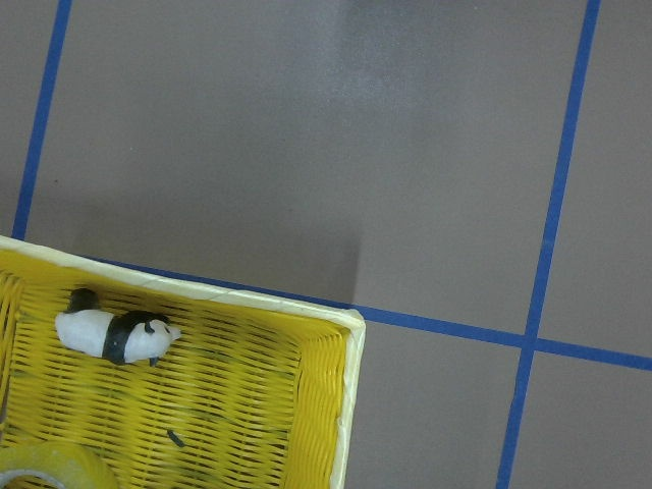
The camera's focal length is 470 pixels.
distant one of the spot at pixel (56, 260), the spot at pixel (508, 215): The spot at pixel (508, 215)
farthest of the spot at pixel (328, 337) and the spot at pixel (541, 138): The spot at pixel (541, 138)
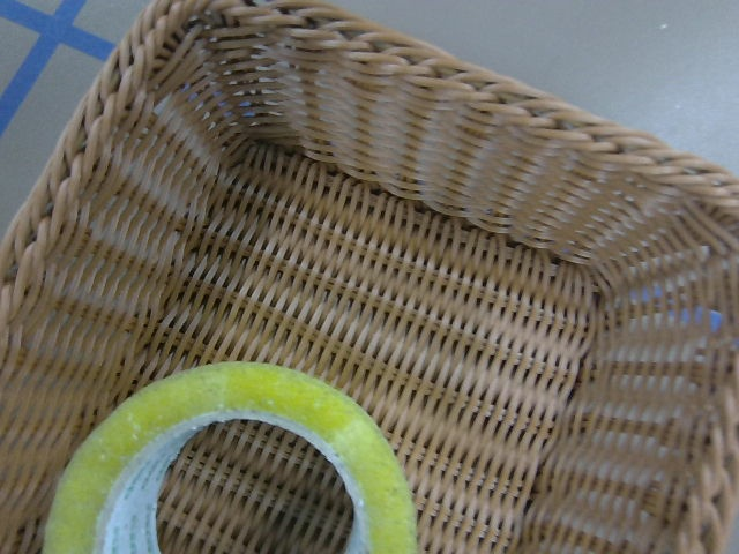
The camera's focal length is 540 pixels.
distant one of the spot at pixel (244, 107), the spot at pixel (609, 517): The spot at pixel (244, 107)
farthest of the spot at pixel (724, 159) and the spot at pixel (445, 506): The spot at pixel (724, 159)
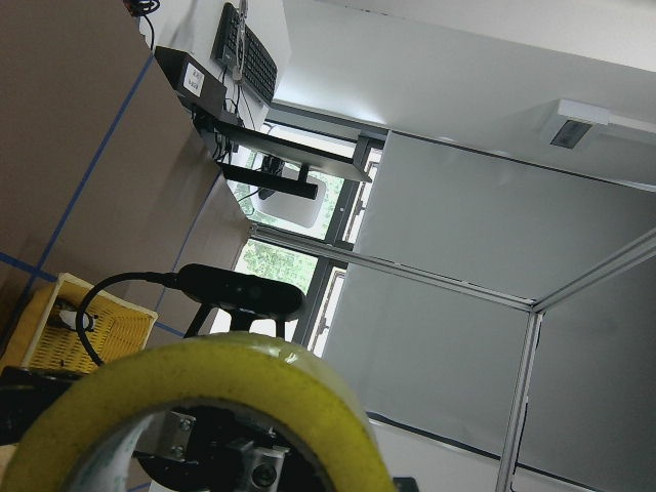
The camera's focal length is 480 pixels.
distant one of the spot at pixel (154, 403), the spot at pixel (32, 288): The spot at pixel (32, 288)
farthest of the spot at pixel (179, 362) and the spot at pixel (446, 133): The spot at pixel (446, 133)
